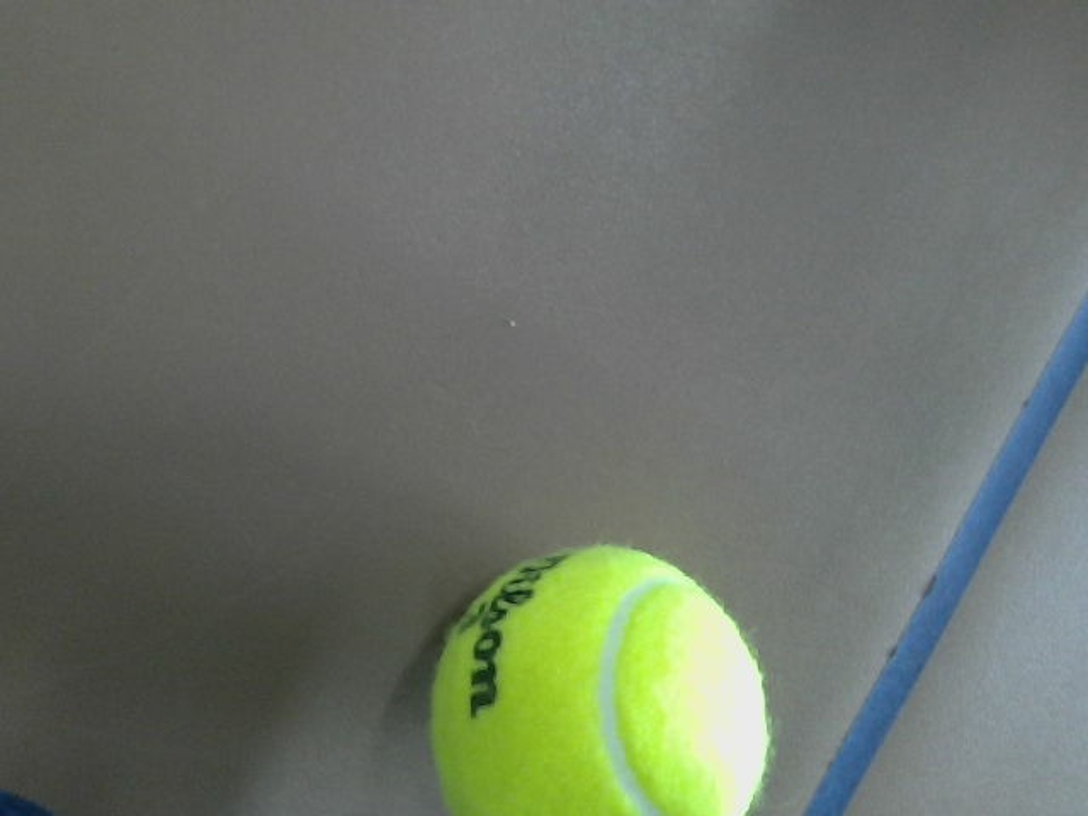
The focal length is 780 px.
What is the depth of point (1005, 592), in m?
0.223
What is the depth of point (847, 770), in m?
0.219
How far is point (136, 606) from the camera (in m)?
0.197
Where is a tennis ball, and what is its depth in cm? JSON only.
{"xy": [599, 692], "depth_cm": 14.7}
